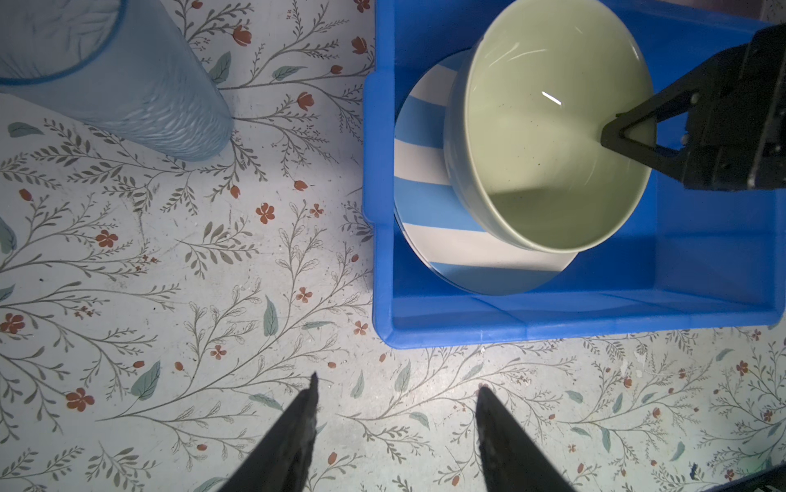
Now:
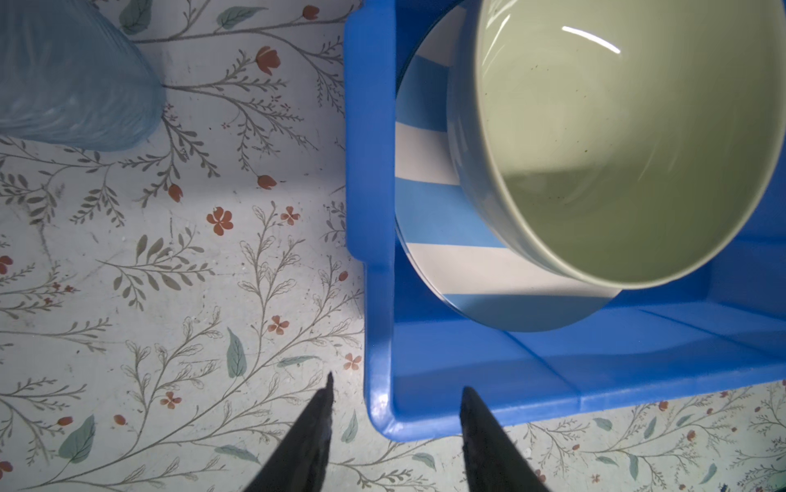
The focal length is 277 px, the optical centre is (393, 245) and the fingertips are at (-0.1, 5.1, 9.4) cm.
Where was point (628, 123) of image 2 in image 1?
[567, 147]
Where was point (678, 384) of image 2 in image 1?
[602, 323]
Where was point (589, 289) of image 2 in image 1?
[543, 263]
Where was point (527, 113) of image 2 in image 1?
[492, 135]
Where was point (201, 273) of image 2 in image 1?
[249, 251]
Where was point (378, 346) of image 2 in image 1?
[383, 284]
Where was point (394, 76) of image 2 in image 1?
[393, 106]
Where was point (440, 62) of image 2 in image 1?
[437, 103]
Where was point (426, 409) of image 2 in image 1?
[417, 327]
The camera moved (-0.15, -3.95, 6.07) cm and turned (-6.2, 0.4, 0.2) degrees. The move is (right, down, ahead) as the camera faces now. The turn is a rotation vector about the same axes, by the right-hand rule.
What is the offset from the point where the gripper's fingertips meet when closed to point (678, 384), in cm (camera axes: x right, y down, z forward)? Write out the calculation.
Same point in image 1: (602, 323)
Lens distortion: small
Without the rotation = (602, 323) rotated by (6.2, -0.4, -0.2) degrees = (594, 290)
Parallax in y = 290 - 384 = -94 px
Pixels from centre = 290 - 245 = 45 px
Depth = (focal length * move down - pixels from centre * move ahead) / parallax = (277 * (-3.95) - 45 * 6.07) / (-94) = (-1094.15 - 273.15) / (-94) = -1367.3 / (-94) = 14.5 cm
Right of the camera ≈ 15.0 cm
Down from the camera ≈ 6.8 cm
Offset = (right, down, depth) - fingertips = (15.0, 6.8, 14.5) - (-0.1, 5.1, 9.4) = (15.1, 1.7, 5.1) cm
Is that point where the fingertips would close? no
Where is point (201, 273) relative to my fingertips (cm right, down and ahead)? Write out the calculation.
Same point in image 1: (249, 251)
Lens distortion: small
Without the rotation = (249, 251) rotated by (6.2, -0.4, -0.2) degrees = (246, 221)
Parallax in y = 221 - 273 = -52 px
Pixels from centre = 221 - 245 = -24 px
Depth = (focal length * move down - pixels from centre * move ahead) / parallax = (277 * (-3.95) - (-24) * 6.07) / (-52) = (-1094.15 - (-145.68)) / (-52) = -948.47 / (-52) = 18.2 cm
Right of the camera ≈ -12.7 cm
Down from the camera ≈ 1.7 cm
Offset = (right, down, depth) - fingertips = (-12.7, 1.7, 18.2) - (-0.1, 5.1, 9.4) = (-12.6, -3.4, 8.8) cm
Is that point where the fingertips would close? no
